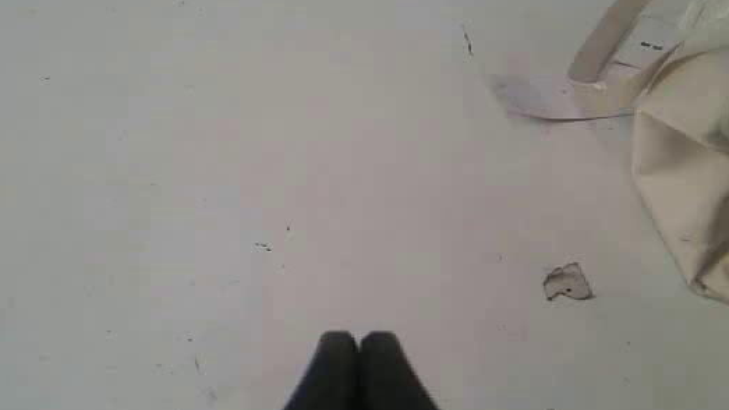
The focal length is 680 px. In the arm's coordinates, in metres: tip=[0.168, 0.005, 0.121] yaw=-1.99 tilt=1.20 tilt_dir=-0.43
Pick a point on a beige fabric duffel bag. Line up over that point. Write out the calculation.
Beige fabric duffel bag: pixel (708, 84)
Spot straight below the gripper: below the image
Gap right in the image ≈ 0.145 m
Gap up in the image ≈ 0.172 m
Image right, in the arm's axes = (cos(yaw), sin(yaw)) = (cos(-1.99), sin(-1.99)) = (-0.407, -0.913)
Image up, in the arm's axes = (-sin(yaw), cos(yaw)) = (0.913, -0.407)
Move = gap right × image right + gap up × image up = 0.145 × (-0.407, -0.913) + 0.172 × (0.913, -0.407) = (0.098, -0.202) m
Goal = tip + move = (0.168, 0.005) + (0.098, -0.202) = (0.266, -0.197) m
Length of the move = √(0.098² + (-0.202)²) = 0.225 m
Lined up already (within 0.02 m)? 0.225 ≥ 0.02, so no
